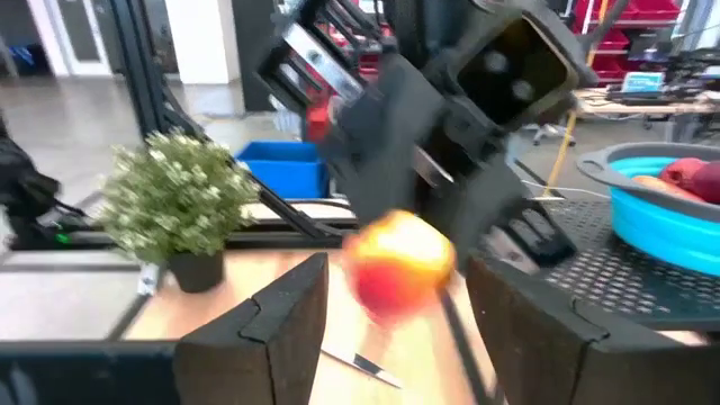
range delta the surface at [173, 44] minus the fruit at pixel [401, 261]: 171.7 in
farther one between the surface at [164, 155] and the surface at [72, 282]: The surface at [72, 282]
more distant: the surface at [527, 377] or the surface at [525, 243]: The surface at [525, 243]
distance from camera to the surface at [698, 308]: 11.6 in
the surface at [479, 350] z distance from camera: 16.6 in
